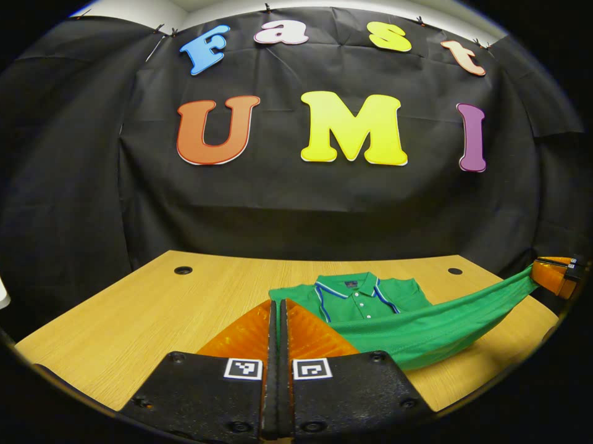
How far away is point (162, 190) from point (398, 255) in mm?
831

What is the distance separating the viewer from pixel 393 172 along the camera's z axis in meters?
0.55

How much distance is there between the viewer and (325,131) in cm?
54.6

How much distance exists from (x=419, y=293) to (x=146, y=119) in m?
1.05

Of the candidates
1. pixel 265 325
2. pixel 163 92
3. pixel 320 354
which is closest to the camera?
pixel 320 354

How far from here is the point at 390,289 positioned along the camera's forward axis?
40.9cm

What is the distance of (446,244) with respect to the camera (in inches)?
23.33

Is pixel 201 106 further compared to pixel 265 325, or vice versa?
pixel 201 106

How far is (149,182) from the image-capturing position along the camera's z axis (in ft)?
1.74

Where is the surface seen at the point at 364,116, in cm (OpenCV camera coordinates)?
(22.4, -38.4, 52.6)

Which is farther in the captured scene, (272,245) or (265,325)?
(272,245)

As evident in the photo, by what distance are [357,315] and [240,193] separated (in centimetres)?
47.8

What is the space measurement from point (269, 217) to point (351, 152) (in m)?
0.34

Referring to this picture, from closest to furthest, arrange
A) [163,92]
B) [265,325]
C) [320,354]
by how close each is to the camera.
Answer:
[320,354]
[265,325]
[163,92]

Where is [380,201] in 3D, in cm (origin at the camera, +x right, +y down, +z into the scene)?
(25.8, -7.0, 56.7)

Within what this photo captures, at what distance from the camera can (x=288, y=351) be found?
83 mm

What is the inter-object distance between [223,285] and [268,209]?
277mm

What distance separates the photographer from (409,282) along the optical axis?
0.43 metres

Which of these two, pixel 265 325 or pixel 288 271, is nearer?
pixel 265 325

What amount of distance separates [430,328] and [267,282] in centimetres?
38.2

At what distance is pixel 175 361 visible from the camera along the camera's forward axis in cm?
5.4

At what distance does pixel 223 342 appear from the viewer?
3.32 inches

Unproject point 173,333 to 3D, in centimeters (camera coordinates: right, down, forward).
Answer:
(-20.4, 21.7, 23.5)
